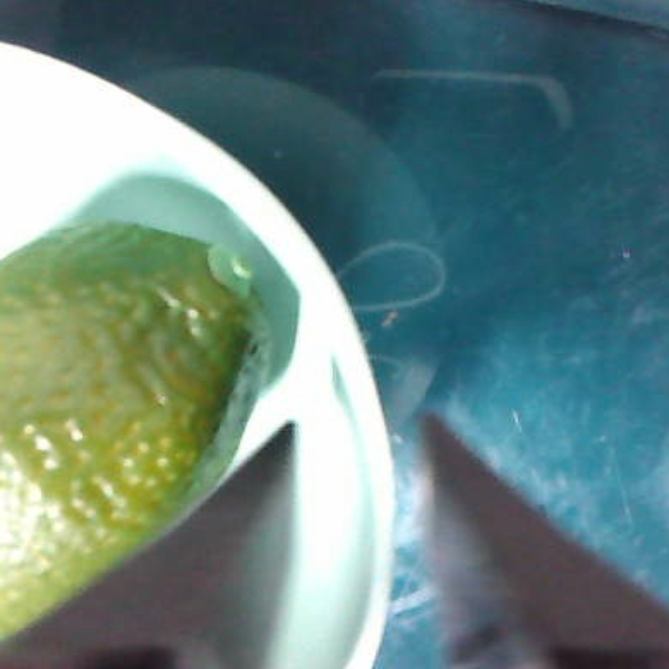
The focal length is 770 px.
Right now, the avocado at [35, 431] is 1.9 inches from the gripper tips.
